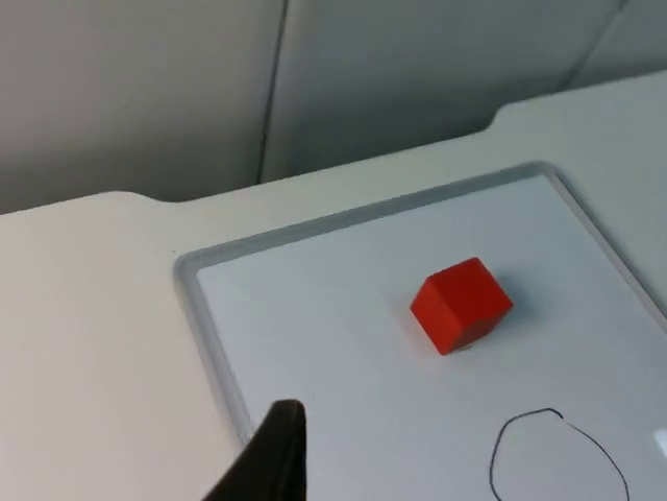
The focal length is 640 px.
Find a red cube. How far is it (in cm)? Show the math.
Location: (460, 303)
Edge pixels: (423, 328), (494, 281)
Apparent size = sqrt((494 - 423)^2 + (328 - 281)^2) = 85 px
True size ≈ 6.6 cm
Distance = focal length * true size / apparent size = 640 * 6.6 / 85 = 49.7 cm
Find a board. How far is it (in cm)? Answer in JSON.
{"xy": [547, 411], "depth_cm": 49.5}
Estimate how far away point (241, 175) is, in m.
0.66
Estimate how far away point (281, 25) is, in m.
0.53
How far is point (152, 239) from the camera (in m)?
0.53
